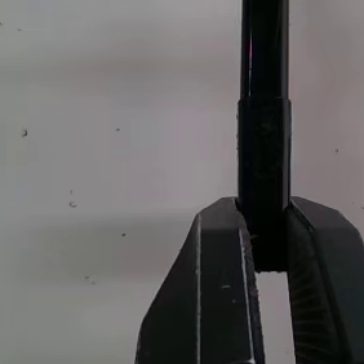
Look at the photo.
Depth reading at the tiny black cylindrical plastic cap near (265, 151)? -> about 9.7 cm
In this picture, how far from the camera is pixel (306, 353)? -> about 7.4 cm
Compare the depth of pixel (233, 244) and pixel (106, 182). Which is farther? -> pixel (106, 182)
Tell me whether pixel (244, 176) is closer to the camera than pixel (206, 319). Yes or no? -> no
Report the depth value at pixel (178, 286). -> about 7.1 cm
